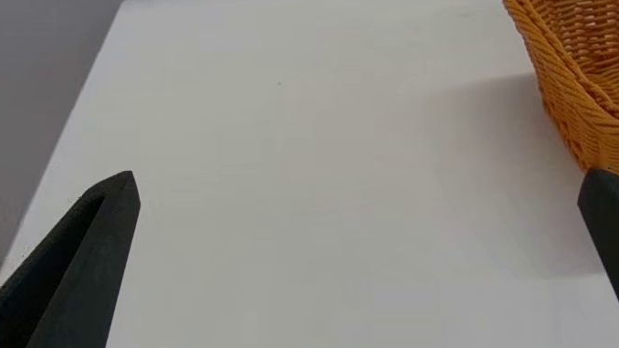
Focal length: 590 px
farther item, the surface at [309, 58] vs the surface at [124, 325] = the surface at [309, 58]
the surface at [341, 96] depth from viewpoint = 500 millimeters
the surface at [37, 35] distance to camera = 696 millimeters
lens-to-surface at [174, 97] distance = 530 millimeters
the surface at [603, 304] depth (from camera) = 322 millimeters
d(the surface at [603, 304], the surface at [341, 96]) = 264 millimeters
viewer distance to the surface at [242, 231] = 398 millimeters
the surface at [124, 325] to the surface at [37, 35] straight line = 471 millimeters
